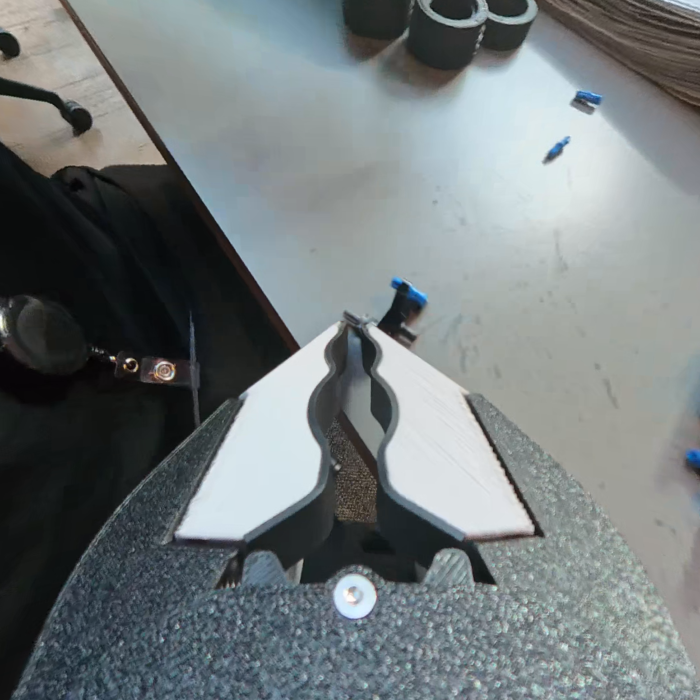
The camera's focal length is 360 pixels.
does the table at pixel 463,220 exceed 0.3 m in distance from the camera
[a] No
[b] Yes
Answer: a
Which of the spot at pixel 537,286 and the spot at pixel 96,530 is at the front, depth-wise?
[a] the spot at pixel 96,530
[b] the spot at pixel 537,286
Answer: a
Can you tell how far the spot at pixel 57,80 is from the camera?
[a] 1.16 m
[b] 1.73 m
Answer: a
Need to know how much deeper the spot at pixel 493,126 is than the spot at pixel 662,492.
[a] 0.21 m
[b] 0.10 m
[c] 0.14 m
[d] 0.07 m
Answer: d
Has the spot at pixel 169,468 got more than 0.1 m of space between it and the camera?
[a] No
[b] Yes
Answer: a
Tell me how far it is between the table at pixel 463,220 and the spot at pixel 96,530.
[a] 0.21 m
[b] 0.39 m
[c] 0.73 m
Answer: a
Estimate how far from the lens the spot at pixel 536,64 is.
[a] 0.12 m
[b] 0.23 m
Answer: b
